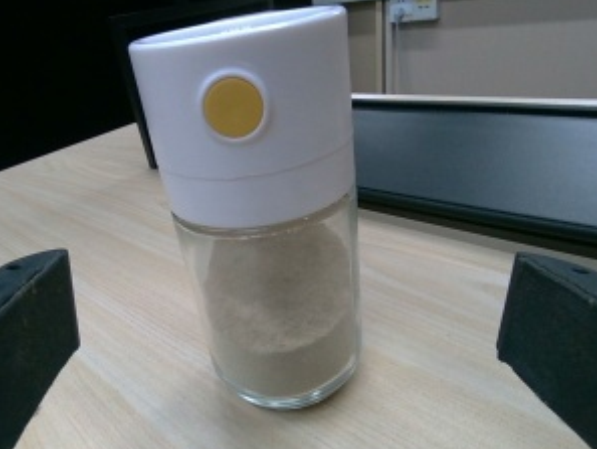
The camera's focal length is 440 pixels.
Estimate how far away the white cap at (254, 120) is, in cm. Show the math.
Actual size ≈ 5.9 cm
Opposite edges: (151, 139), (351, 103)
Size in the image = √((351 − 151)² + (139 − 103)²) = 203 px
Depth = focal length × actual size ÷ size in the image = 440 × 5.9 ÷ 203 = 12.8 cm
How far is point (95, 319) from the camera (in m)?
0.24
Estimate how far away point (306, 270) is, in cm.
13.7
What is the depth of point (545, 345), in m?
0.08
